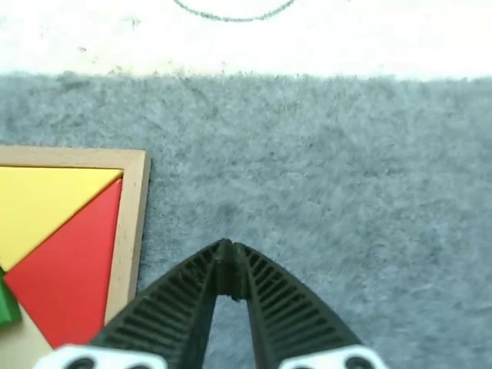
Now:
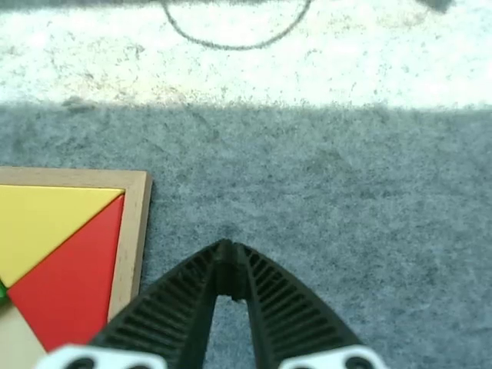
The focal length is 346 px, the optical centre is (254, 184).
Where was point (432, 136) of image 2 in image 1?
[439, 112]
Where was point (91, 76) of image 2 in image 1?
[86, 50]
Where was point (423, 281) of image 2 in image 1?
[427, 261]
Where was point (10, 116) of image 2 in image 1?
[1, 93]
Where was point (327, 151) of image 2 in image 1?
[331, 127]
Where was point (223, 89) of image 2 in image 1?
[223, 63]
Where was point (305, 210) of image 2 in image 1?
[308, 188]
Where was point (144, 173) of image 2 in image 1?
[142, 152]
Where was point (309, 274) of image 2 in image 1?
[311, 254]
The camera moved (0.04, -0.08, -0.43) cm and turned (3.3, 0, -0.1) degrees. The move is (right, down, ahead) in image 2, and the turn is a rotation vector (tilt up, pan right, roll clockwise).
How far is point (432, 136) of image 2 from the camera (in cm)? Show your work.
In image 1: (439, 112)
Lens distortion: small
Without the rotation = (439, 112) rotated by (-3.3, 0, 0.1) degrees = (437, 133)
Parallax in x = 437 - 432 = 5 px, too small to triangulate
Estimated depth ≈ 18.0 cm
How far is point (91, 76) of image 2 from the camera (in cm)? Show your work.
In image 1: (86, 50)
Lens distortion: small
Without the rotation = (86, 50) rotated by (-3.3, 0, 0.1) degrees = (90, 72)
Parallax in y = 72 - 76 = -4 px, too small to triangulate
Estimated depth ≈ 19.7 cm
